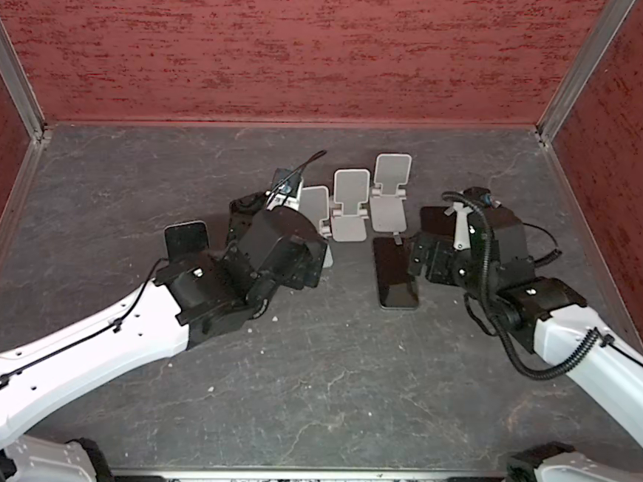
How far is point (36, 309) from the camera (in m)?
0.949
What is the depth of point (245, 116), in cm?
125.7
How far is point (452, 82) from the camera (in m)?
1.170
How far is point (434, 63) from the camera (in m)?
1.118
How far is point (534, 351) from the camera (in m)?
0.598
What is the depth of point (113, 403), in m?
0.848
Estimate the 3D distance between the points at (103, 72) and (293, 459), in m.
0.833
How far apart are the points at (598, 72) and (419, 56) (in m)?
0.366
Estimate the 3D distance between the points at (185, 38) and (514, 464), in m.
0.897
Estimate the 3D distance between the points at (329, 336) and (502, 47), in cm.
68.2
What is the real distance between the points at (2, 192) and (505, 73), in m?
1.110
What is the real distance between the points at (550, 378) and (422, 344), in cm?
39.6
